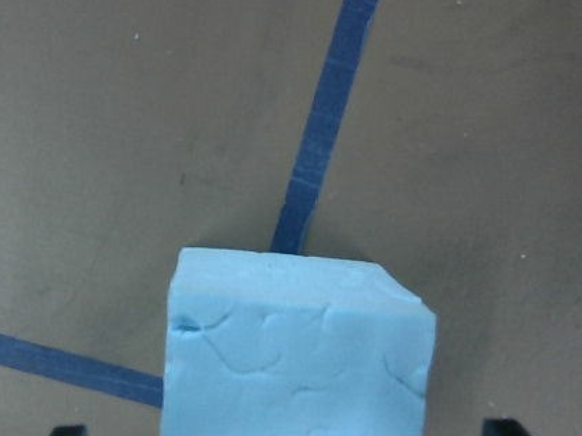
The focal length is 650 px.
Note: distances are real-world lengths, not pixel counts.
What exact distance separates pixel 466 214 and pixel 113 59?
0.382 ft

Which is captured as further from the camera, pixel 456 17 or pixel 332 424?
pixel 456 17

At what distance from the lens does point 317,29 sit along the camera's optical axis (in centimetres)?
19.1

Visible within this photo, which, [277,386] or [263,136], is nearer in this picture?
[277,386]

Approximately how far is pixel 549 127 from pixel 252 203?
0.302ft

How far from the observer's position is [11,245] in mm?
192

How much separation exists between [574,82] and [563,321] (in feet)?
0.24

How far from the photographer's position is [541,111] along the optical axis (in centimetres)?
20.0

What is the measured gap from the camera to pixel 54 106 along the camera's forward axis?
0.613 ft

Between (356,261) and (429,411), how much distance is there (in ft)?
0.18

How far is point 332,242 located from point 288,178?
0.02 m

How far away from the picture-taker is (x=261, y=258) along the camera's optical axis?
0.19 meters

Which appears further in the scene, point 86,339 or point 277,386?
point 86,339

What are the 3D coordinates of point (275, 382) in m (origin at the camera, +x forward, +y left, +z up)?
(0.143, 0.003, -0.036)

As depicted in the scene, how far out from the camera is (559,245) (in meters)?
0.21

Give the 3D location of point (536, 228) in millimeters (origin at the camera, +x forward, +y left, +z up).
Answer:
(206, -75, -3)

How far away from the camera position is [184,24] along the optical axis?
0.613ft

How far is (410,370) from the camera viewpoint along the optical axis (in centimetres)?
14.4

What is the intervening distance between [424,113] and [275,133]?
45 millimetres

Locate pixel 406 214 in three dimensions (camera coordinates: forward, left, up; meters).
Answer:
(0.201, -0.035, 0.001)

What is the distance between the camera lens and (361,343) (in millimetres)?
143
